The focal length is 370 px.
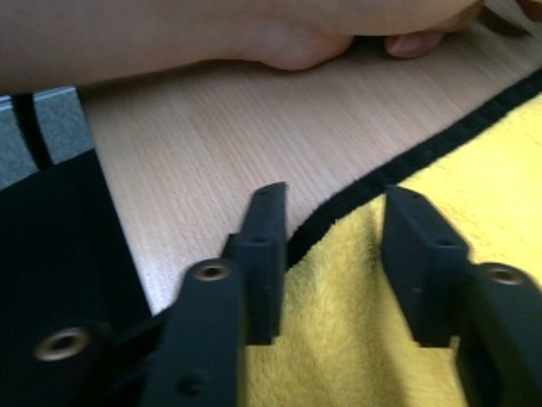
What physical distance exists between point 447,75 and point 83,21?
138 millimetres

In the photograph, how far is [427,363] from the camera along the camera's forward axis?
0.270ft

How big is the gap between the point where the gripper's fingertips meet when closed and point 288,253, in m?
0.019

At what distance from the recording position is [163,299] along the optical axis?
101 millimetres

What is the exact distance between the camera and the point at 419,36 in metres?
0.147

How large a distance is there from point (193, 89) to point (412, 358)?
0.425ft

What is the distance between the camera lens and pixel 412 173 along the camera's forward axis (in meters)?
0.128

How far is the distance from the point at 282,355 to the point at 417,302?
1.38 inches

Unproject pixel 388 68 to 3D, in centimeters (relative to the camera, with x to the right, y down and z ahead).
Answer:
(5.2, -5.9, 15.7)

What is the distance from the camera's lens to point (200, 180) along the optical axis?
0.136 m

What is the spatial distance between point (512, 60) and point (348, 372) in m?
0.155

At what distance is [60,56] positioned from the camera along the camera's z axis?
4.62 inches

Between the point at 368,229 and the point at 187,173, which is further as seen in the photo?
the point at 187,173

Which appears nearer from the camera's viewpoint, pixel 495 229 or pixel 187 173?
pixel 495 229

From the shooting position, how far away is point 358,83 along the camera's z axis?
0.505ft

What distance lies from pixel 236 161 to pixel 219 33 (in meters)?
0.046

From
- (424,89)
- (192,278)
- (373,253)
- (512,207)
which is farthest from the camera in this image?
(424,89)

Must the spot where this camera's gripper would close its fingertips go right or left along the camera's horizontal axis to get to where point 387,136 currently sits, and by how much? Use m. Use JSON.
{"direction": "right", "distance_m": 0.026}

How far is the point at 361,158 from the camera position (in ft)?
0.447

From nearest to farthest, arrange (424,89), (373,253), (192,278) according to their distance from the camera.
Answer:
(192,278)
(373,253)
(424,89)

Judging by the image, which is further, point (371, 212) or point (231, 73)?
point (231, 73)

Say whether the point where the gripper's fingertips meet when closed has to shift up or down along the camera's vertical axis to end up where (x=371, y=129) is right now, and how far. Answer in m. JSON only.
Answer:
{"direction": "up", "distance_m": 0.036}

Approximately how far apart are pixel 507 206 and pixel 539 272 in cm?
2.9

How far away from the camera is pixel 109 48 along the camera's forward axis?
0.397 feet

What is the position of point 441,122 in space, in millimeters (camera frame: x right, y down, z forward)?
(68, -32, 142)

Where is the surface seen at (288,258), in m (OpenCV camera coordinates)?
(0.005, 0.015, 0.100)

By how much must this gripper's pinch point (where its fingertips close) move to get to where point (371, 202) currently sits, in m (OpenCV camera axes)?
(0.014, -0.007, 0.008)
